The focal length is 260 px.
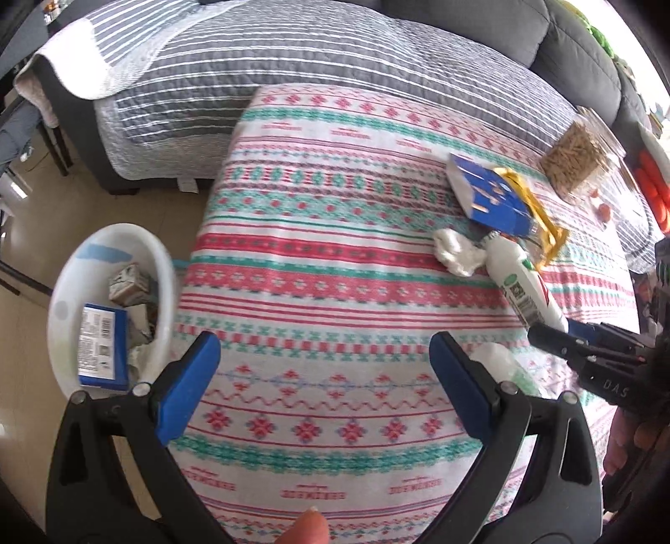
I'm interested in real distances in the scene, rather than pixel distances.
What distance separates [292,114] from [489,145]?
0.838 ft

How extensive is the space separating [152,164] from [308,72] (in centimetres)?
35.4

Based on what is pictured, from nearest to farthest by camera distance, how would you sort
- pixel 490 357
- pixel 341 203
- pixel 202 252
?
1. pixel 490 357
2. pixel 202 252
3. pixel 341 203

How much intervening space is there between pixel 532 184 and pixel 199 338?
0.40 metres

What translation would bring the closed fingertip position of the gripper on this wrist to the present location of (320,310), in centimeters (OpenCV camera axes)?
(-0.3, -0.4, 3.9)

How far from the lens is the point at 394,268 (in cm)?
18.7

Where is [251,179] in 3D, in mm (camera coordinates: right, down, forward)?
(-63, -72, 206)

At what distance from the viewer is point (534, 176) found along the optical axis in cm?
26.3

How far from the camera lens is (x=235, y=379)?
0.475 feet

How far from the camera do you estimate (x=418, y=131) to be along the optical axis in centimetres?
25.6

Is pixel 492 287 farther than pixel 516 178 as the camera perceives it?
No

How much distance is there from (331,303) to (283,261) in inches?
1.76

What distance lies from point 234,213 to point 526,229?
0.25m

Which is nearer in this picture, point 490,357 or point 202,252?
point 490,357

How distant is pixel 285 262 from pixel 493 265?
0.534 ft

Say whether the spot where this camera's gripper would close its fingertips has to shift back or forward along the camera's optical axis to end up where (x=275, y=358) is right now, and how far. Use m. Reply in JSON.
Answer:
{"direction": "forward", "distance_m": 0.023}

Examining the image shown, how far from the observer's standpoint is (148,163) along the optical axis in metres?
0.40

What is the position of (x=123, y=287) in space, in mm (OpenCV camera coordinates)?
(-228, 28, 227)

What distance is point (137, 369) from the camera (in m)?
0.19

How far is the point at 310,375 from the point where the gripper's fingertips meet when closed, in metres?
0.04

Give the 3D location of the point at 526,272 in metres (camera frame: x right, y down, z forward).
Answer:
(0.162, 0.007, 0.159)

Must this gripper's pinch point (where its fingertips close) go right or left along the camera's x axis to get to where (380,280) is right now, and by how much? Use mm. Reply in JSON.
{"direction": "right", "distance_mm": 40}

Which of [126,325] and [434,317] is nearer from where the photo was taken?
[434,317]

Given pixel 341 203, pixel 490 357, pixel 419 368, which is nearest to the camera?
pixel 490 357

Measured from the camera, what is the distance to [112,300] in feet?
0.73

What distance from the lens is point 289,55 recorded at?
257 mm

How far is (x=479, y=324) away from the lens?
0.17 metres
